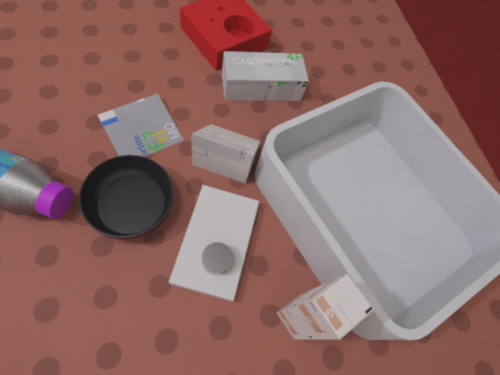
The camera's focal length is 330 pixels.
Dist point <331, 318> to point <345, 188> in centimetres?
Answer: About 18.6 centimeters.
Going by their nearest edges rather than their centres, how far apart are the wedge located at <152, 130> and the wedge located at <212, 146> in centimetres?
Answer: About 2.0 centimeters.
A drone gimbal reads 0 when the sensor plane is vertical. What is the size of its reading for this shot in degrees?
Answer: About 64°.
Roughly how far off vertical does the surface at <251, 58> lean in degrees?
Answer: About 90°.
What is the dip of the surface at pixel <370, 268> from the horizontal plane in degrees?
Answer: About 0°.
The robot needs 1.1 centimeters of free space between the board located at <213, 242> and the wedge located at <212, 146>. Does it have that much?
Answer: Yes.
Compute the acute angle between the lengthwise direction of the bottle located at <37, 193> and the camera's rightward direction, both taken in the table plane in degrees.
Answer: About 20°.
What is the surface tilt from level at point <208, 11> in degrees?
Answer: About 0°.
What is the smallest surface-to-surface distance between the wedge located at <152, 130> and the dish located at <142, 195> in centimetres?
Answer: About 1.0 centimeters.
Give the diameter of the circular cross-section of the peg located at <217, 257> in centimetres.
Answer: About 2.7 centimeters.
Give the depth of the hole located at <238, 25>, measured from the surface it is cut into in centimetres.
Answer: About 2.1 centimeters.
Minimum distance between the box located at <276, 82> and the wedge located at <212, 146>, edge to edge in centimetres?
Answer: About 3.7 centimeters.
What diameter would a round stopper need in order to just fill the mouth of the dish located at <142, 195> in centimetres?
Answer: About 7.9 centimeters.
